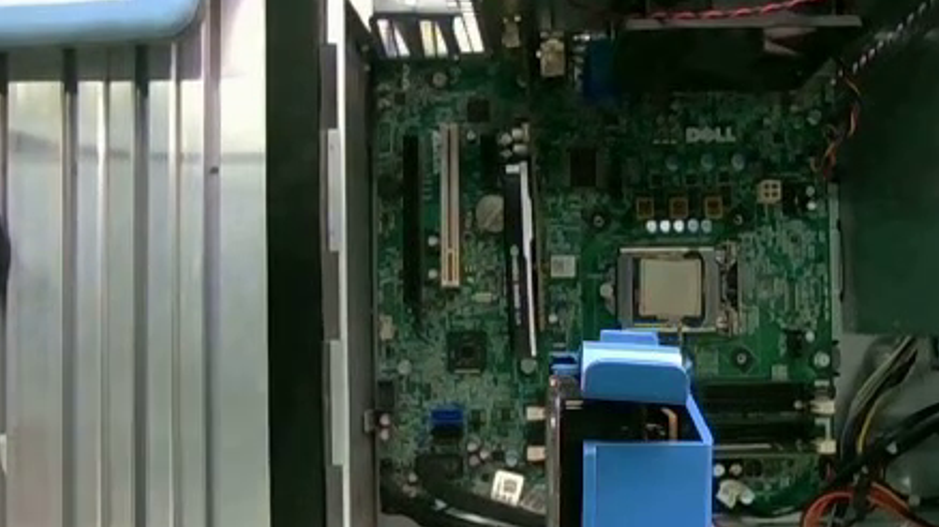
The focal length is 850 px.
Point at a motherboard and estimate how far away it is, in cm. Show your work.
Pixel: (554, 213)
Edge pixels: (377, 276), (830, 271)
Size in pixels = √((830 − 377)² + (276 − 271)²) = 453 px
Physical size ≈ 24.2 cm
Depth = focal length × physical size / size in pixels = 850 × 24.2 / 453 = 45.4 cm
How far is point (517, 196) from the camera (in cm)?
38.7
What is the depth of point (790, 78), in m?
0.388
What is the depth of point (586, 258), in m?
0.453
